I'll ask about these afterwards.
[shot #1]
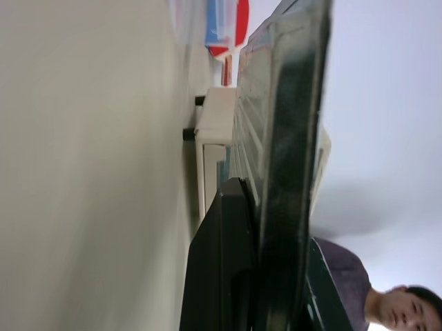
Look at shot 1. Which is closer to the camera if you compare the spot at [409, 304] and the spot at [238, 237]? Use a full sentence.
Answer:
Of the spot at [409, 304] and the spot at [238, 237], the lower depth value goes to the spot at [238, 237].
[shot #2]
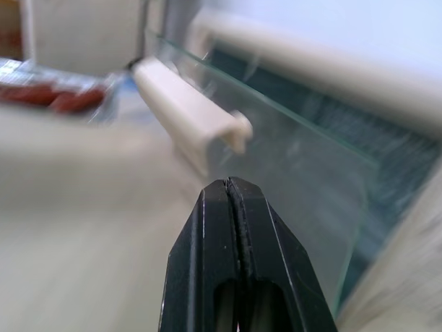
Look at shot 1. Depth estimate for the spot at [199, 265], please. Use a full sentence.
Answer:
The spot at [199, 265] lies at roughly 6.2 centimetres from the camera.
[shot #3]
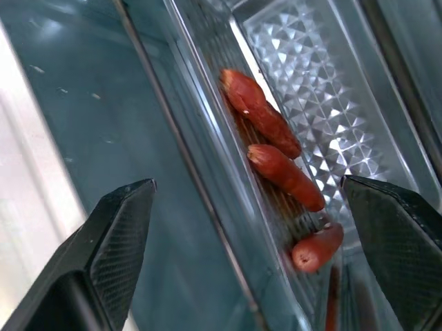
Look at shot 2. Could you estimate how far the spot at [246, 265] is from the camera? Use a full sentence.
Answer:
The scene depth at the spot at [246, 265] is 6.0 centimetres.
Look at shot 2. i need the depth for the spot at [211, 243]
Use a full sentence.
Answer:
From where the picture was taken, the spot at [211, 243] is about 6.4 centimetres away.
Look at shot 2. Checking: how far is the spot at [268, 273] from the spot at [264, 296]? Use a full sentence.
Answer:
The estimated distance from the spot at [264, 296] to the spot at [268, 273] is 0.5 centimetres.
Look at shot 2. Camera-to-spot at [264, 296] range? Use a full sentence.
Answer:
From the lens, the spot at [264, 296] is about 5.8 centimetres away.
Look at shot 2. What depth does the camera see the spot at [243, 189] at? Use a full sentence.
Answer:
The camera is separated from the spot at [243, 189] by 7.8 centimetres.
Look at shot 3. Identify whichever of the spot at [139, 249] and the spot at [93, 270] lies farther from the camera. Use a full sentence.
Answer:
Depth comparison of the spot at [139, 249] and the spot at [93, 270]: the farther is the spot at [139, 249].
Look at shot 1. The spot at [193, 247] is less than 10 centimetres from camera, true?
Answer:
Yep.
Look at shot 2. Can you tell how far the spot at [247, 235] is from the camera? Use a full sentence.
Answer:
Seen from the camera, the spot at [247, 235] lies at a depth of 6.4 centimetres.
